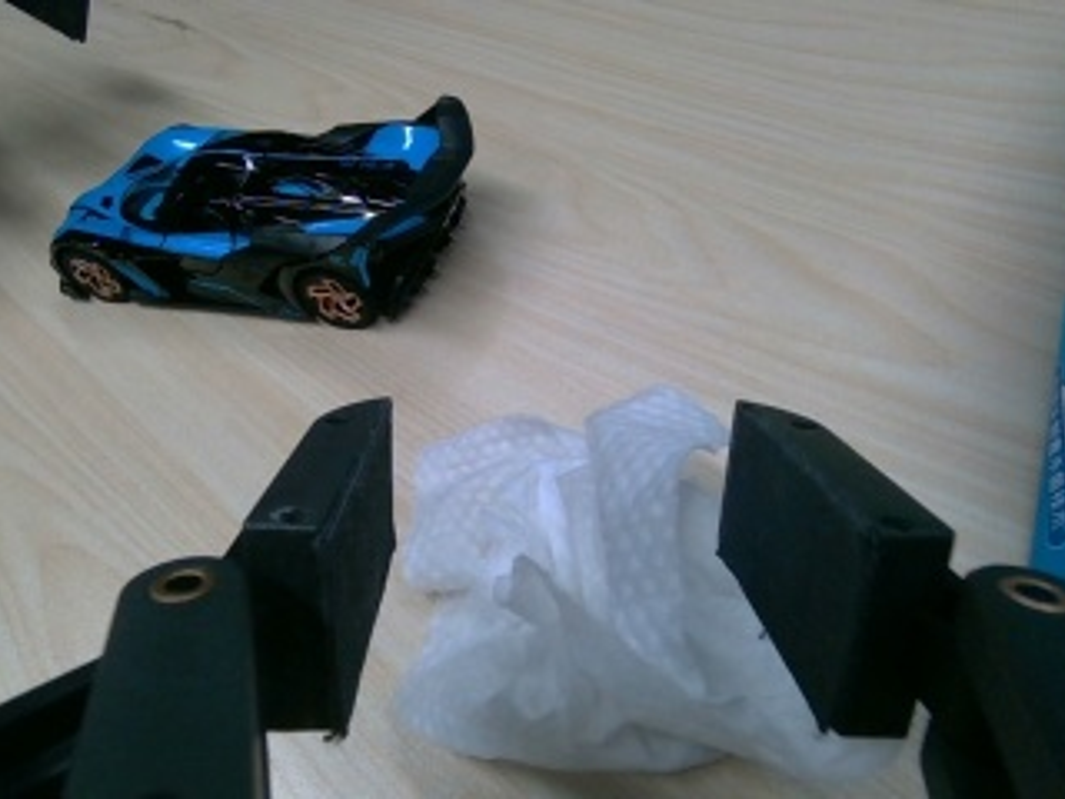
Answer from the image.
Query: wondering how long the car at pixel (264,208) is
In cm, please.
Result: Roughly 13 cm.
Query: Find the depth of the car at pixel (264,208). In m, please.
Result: About 0.21 m.
